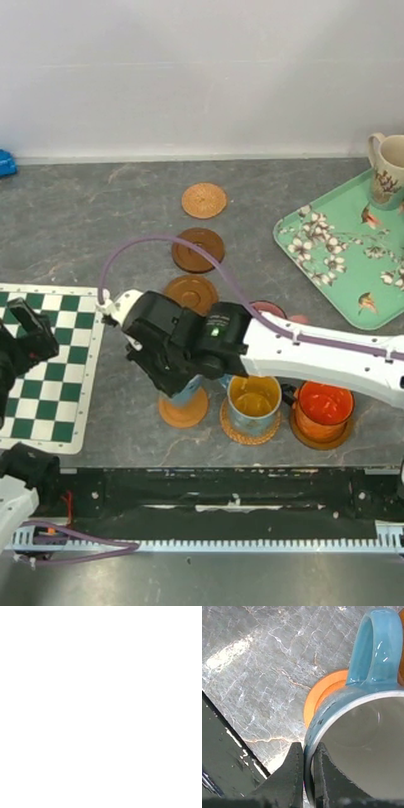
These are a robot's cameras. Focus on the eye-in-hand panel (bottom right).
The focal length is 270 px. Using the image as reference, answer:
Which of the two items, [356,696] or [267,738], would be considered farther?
[267,738]

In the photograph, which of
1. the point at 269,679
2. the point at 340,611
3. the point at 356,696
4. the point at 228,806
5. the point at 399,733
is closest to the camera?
the point at 228,806

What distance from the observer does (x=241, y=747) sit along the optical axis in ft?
0.976

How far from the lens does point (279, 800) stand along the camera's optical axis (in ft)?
0.240

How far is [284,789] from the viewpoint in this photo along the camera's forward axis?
83 mm

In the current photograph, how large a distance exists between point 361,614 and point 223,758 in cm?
20.7

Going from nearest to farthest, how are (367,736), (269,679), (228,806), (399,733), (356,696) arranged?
(228,806) < (356,696) < (399,733) < (367,736) < (269,679)

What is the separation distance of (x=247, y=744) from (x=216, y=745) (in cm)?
3.4

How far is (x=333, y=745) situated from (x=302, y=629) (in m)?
0.117

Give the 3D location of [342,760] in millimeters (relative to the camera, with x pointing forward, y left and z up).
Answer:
(194, -29, -38)

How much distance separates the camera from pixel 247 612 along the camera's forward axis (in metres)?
0.260

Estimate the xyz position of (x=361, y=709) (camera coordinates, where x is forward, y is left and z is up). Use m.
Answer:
(0.196, -0.043, -0.002)

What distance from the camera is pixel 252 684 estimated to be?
277 millimetres

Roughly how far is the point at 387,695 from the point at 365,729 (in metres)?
0.090

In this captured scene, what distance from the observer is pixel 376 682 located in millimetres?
134

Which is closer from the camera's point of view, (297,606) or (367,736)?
(367,736)

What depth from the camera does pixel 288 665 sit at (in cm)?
26.7

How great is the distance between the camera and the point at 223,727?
29.4 cm

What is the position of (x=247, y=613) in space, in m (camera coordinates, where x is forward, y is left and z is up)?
(0.260, 0.051, 0.087)

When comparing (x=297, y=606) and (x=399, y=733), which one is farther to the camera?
(x=297, y=606)

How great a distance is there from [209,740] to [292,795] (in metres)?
0.242

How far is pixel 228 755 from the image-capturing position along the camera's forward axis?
0.302 meters

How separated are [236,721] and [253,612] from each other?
111 mm
